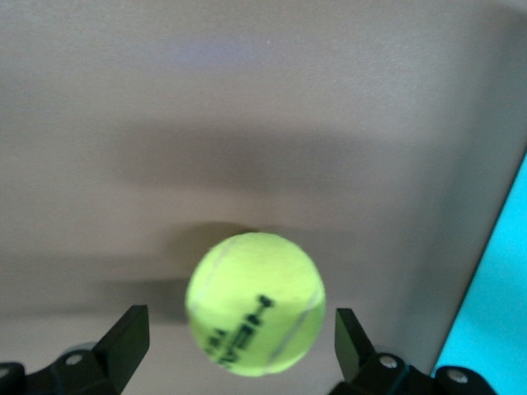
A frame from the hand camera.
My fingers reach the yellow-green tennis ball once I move 0.6 centimetres right, 1.8 centimetres up and 2.4 centimetres back.
